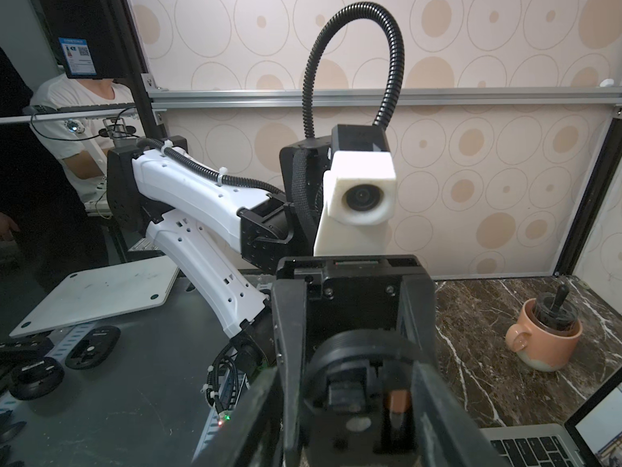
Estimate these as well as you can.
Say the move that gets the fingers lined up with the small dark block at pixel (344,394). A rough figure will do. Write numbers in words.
left by zero centimetres and down by one centimetre
